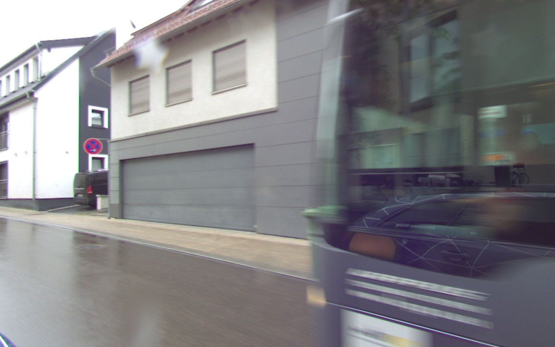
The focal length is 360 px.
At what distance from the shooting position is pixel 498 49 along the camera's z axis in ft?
5.18

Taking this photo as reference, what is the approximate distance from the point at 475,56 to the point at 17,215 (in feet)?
70.9

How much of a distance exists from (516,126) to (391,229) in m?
5.76

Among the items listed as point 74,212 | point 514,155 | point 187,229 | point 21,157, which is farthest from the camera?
point 21,157

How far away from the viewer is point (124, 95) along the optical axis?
46.1 feet

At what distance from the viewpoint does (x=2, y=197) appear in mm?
23582

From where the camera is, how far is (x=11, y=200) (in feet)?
71.3

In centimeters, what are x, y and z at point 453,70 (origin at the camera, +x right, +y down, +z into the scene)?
(89, -51, 178)

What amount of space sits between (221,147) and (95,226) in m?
6.07

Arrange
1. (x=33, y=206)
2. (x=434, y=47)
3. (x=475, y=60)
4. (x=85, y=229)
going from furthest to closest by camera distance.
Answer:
(x=33, y=206) → (x=85, y=229) → (x=434, y=47) → (x=475, y=60)

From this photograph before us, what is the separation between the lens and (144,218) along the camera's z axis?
13095 millimetres

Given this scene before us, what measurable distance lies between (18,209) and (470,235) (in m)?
23.1

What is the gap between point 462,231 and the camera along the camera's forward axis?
245 inches

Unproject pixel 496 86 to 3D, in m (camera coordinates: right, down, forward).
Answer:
(1.00, -0.39, 1.61)

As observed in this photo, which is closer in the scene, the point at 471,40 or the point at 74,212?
the point at 471,40

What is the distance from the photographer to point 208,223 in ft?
35.9

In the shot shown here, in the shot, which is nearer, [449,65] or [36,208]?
[449,65]

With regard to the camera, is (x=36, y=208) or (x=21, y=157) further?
(x=21, y=157)

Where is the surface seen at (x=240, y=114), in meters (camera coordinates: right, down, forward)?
(-0.99, -1.57, 10.03)

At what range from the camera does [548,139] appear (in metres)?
1.62

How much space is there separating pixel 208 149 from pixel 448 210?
7.13m

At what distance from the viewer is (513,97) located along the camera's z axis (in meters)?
1.66

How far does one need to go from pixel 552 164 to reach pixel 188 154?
35.2 ft
